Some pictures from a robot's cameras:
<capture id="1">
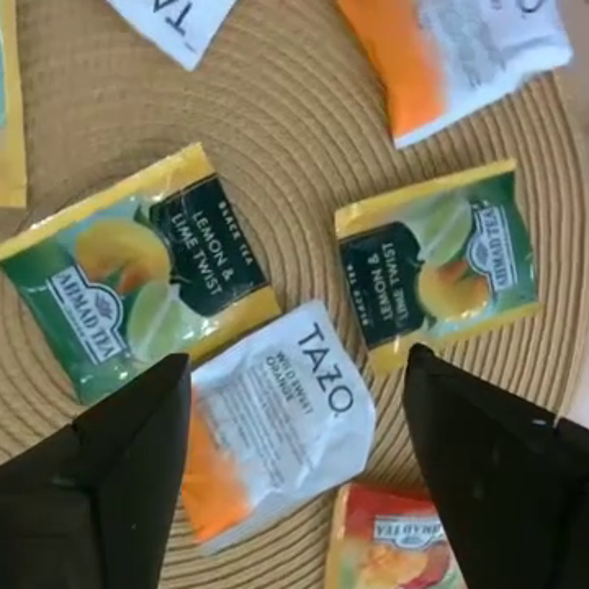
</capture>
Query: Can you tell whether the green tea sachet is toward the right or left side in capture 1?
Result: right
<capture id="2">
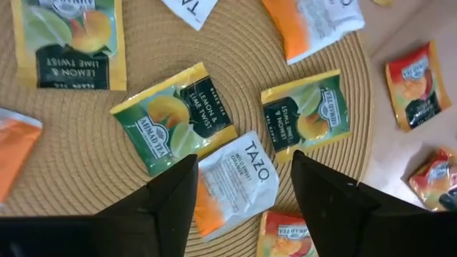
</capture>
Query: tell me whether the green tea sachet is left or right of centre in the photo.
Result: right
